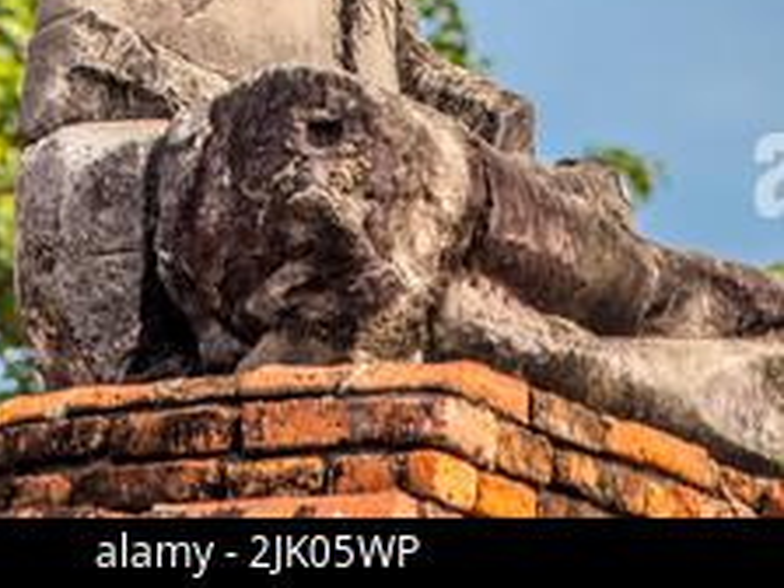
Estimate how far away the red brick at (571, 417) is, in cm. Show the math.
Endpoints: (531, 407), (604, 437)
Actual span: about 15.5 cm
Span in pixels = sqrt((604 - 531)^2 + (437 - 407)^2) = 79 px
Focal length: about 6590 px
Distance from the camera = focal length * actual span / span in pixels = 6590 * 15.5 / 79 = 1293.0 cm
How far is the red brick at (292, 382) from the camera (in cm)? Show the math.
Endpoints: (235, 382), (342, 380)
Actual span: about 20.4 cm
Span in pixels = sqrt((342 - 235)^2 + (382 - 380)^2) = 107 px
Distance from the camera = focal length * actual span / span in pixels = 6590 * 20.4 / 107 = 1256.4 cm
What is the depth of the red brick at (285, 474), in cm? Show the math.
Endpoints: (229, 481), (328, 475)
Actual span: about 18.8 cm
Span in pixels = sqrt((328 - 229)^2 + (481 - 475)^2) = 99 px
Distance from the camera = focal length * actual span / span in pixels = 6590 * 18.8 / 99 = 1251.4 cm
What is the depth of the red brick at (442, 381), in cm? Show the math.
Endpoints: (342, 366), (530, 400)
Actual span: about 36.4 cm
Span in pixels = sqrt((530 - 342)^2 + (400 - 366)^2) = 191 px
Distance from the camera = focal length * actual span / span in pixels = 6590 * 36.4 / 191 = 1255.9 cm
